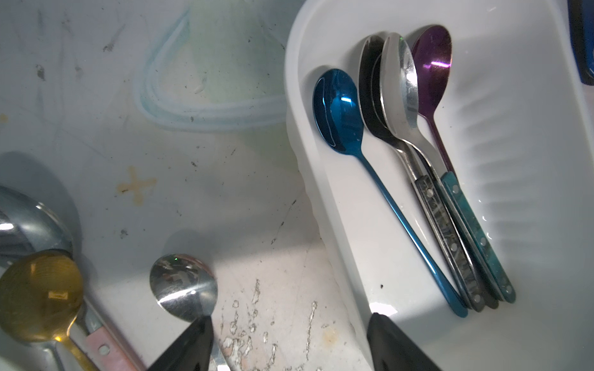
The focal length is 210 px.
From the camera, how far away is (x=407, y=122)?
149 mm

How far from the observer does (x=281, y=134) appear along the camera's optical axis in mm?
157

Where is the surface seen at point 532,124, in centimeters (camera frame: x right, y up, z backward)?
(15.2, 3.7, -14.4)

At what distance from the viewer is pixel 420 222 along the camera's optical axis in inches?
6.81

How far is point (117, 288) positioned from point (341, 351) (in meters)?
0.161

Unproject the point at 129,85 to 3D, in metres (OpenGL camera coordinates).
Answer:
(-0.110, 0.061, -0.139)

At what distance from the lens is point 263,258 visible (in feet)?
0.498

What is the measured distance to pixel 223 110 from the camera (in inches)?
5.89

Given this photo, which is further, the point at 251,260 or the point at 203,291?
the point at 251,260

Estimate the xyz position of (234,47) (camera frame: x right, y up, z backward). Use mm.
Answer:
(-44, 91, -153)

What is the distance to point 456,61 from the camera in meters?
0.166

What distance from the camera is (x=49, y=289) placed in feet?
0.374

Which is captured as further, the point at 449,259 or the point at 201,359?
the point at 449,259

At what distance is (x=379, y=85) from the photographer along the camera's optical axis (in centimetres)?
14.0

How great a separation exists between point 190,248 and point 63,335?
3.02 inches

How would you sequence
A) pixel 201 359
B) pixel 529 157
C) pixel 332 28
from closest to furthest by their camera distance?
pixel 201 359 → pixel 332 28 → pixel 529 157

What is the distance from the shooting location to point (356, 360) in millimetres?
162

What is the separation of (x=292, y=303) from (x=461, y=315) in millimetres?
139

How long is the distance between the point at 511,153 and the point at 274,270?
0.611 ft

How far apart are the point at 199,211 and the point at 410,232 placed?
15.8 centimetres

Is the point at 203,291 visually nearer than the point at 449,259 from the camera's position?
Yes

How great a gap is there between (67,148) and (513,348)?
12.91 inches

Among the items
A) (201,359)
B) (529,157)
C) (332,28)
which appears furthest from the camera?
(529,157)
